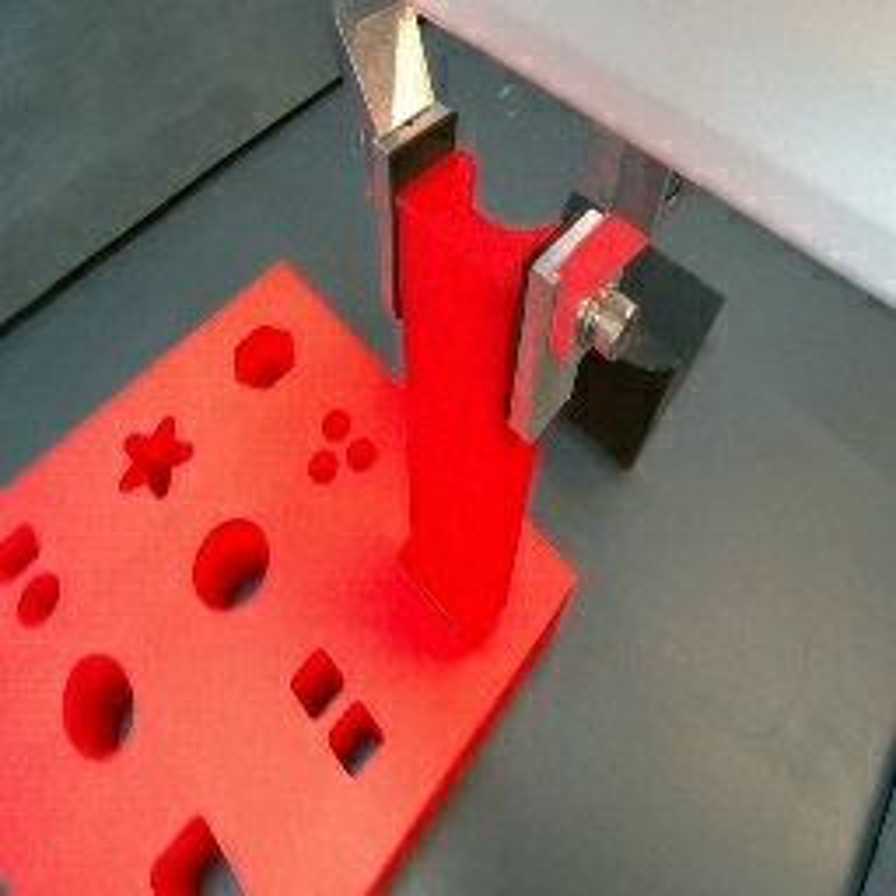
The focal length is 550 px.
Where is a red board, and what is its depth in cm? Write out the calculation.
Position in the image: (211, 701)
Edges: (39, 462), (402, 851)
Apparent size = sqrt((402 - 39)^2 + (851 - 462)^2) = 532 px
True size ≈ 22.7 cm
Distance from the camera = focal length * true size / apparent size = 550 * 22.7 / 532 = 23.5 cm
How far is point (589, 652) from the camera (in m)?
0.288
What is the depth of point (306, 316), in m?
0.316
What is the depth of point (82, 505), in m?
0.265
